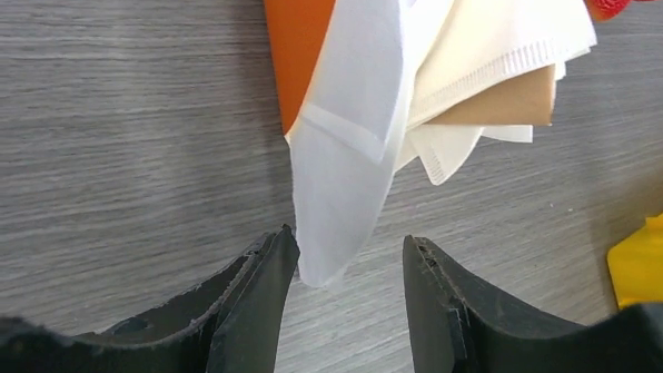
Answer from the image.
Need the left-right offset of the yellow tray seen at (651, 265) wrt the fingertips. (in inches) Round it. Count right as positive.
Answer:
8
Along the approach axis, how far is the yellow tray ahead of the jaws in inches? Round it.
Answer:
3
